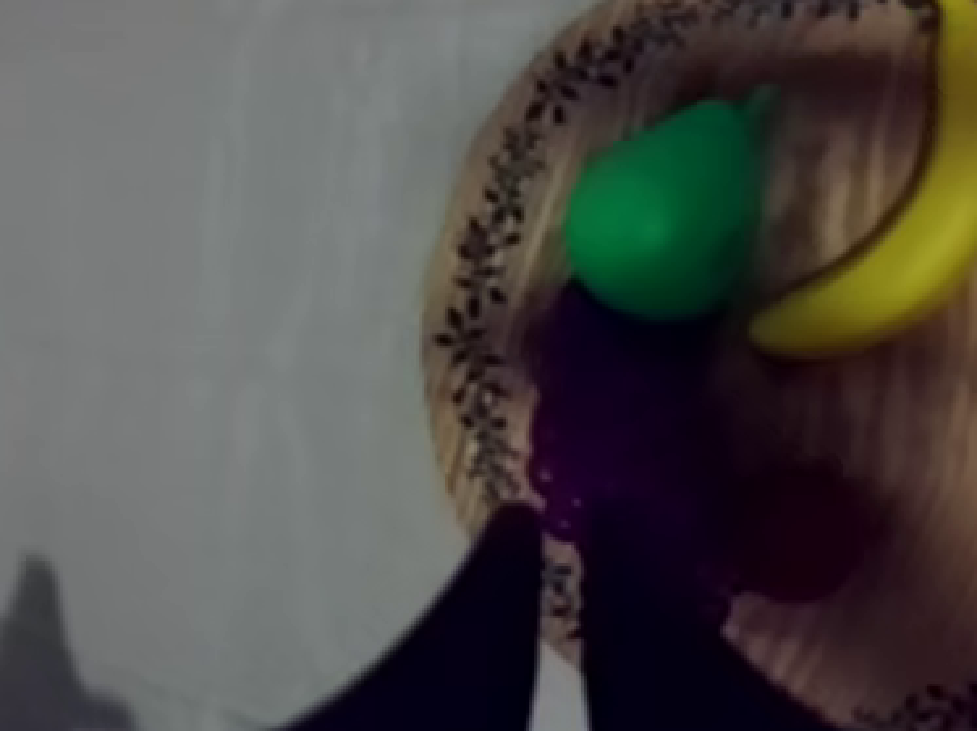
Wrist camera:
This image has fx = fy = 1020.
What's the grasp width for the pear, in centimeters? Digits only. 6.5
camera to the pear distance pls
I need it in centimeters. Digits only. 33.6
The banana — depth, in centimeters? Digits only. 32.2
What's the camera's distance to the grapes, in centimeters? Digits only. 33.8
